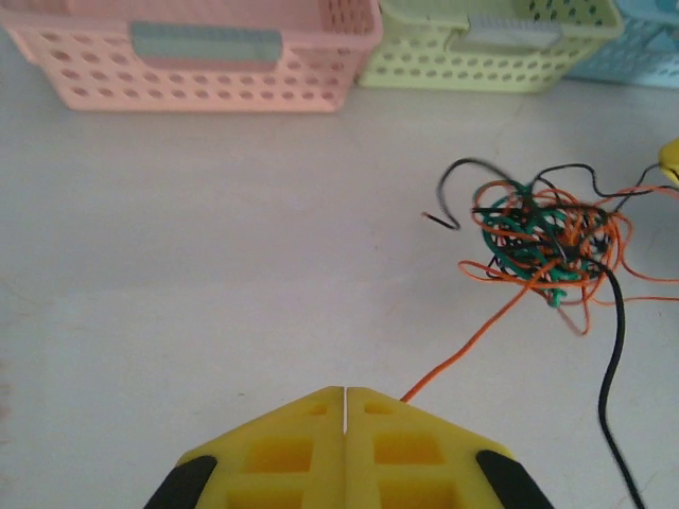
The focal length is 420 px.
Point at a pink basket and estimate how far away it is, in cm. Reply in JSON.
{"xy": [81, 41], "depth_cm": 21.8}
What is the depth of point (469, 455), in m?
0.064
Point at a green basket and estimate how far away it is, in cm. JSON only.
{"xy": [449, 45], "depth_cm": 30.4}
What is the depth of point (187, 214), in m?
0.273
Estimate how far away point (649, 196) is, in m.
0.385
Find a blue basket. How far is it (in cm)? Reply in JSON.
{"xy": [642, 57], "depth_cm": 38.8}
